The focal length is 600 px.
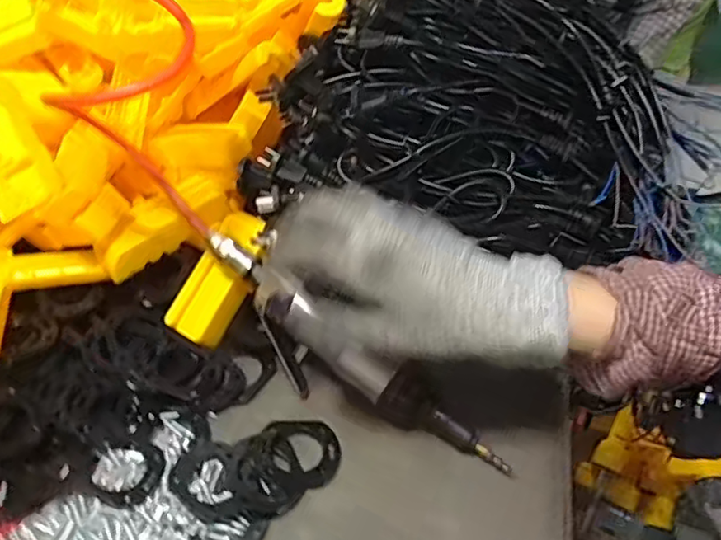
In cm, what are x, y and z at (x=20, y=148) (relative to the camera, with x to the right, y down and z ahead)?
(-27.5, -9.8, 48.0)

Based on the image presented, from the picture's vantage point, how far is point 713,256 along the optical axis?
60.16 inches

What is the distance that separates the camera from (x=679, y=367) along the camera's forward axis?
0.36 meters

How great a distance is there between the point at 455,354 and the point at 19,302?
360mm

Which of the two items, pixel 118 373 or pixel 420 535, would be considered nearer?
pixel 420 535

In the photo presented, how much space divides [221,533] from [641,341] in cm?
27.9

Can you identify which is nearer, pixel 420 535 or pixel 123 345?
pixel 420 535

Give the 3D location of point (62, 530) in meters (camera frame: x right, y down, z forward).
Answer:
(-0.182, 0.159, 0.369)

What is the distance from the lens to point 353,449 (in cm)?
42.4

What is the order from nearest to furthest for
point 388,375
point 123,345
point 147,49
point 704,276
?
point 704,276 → point 388,375 → point 123,345 → point 147,49

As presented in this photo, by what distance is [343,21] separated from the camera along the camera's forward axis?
549 millimetres

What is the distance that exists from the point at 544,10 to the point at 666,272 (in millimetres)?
304

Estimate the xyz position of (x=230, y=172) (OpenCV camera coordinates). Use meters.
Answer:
(-0.115, -0.086, 0.527)

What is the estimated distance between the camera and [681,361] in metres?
0.36

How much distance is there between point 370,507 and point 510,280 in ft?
0.57

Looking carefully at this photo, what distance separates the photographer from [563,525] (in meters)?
0.38

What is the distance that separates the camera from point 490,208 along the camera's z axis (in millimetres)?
486

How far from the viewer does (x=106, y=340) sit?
0.47 meters

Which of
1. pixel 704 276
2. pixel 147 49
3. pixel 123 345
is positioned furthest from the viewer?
pixel 147 49

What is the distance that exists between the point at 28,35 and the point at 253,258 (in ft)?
0.91

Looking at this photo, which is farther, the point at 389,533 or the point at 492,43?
the point at 492,43

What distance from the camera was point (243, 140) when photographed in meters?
0.53

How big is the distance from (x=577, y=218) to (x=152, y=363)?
1.158 feet
